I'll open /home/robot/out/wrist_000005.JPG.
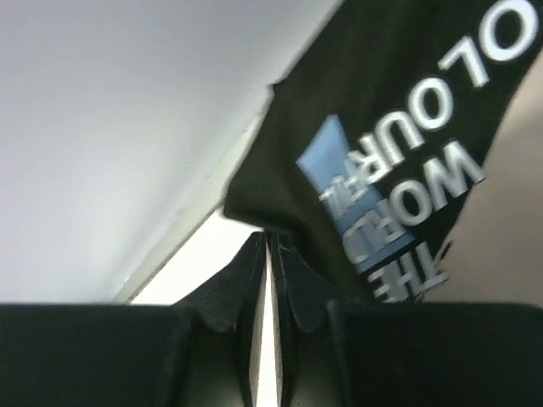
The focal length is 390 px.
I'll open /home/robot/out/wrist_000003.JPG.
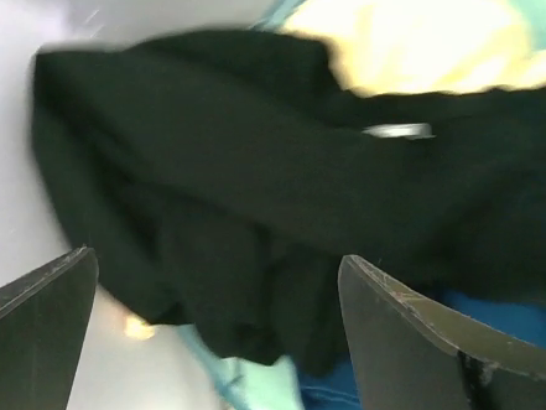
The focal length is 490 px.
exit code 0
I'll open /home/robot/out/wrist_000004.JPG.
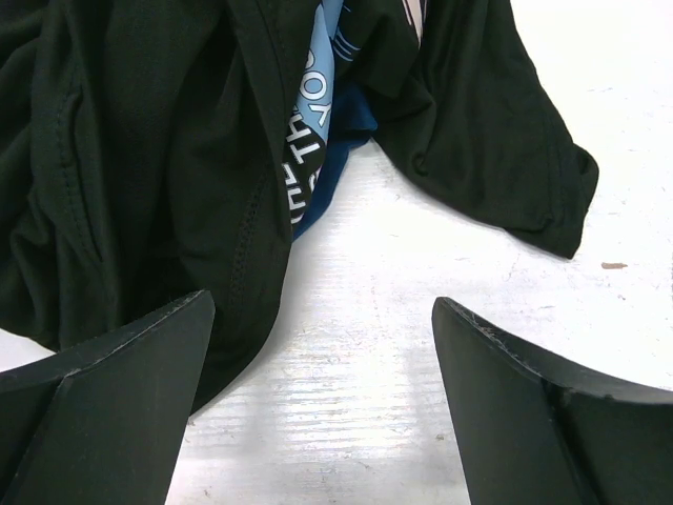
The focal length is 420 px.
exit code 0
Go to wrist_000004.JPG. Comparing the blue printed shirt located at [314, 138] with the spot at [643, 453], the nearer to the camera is the spot at [643, 453].
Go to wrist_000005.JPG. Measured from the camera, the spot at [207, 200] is 11 inches away.
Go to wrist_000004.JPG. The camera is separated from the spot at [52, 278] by 6 inches.
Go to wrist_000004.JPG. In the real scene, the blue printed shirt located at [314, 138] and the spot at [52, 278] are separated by 5 inches, point to point.
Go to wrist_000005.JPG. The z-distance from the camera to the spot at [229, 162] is 9 inches.
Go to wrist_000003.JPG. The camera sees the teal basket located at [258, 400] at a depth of 14 inches.
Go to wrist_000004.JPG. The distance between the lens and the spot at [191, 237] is 6 inches.
